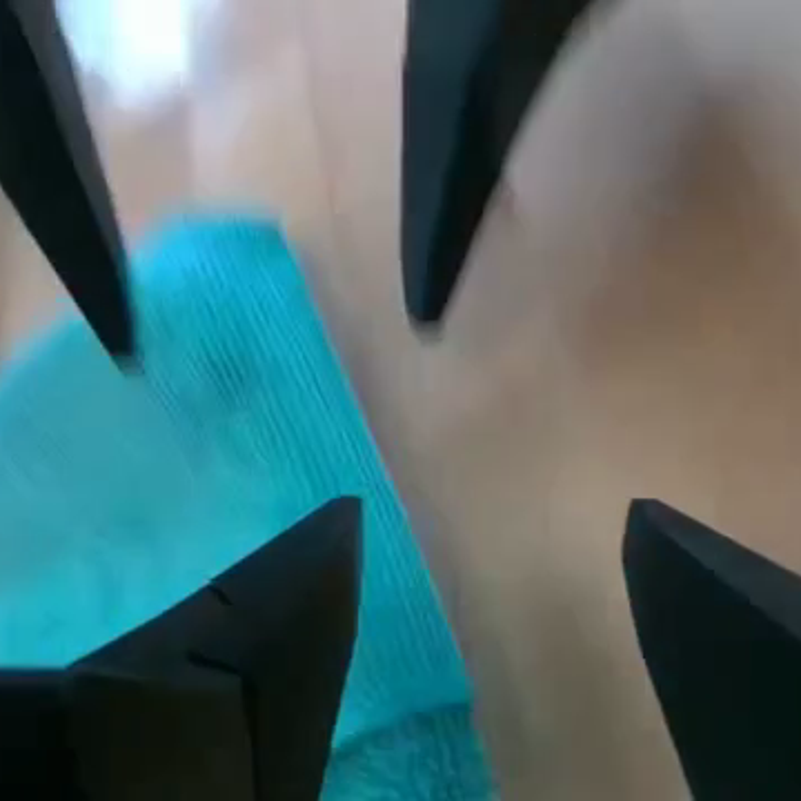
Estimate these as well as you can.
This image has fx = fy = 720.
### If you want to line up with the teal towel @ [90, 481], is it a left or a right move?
Left, no doubt.

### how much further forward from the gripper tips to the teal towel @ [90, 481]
Something like 81 millimetres.

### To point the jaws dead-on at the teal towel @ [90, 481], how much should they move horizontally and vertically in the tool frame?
Move 105 millimetres to the left and 31 millimetres down.

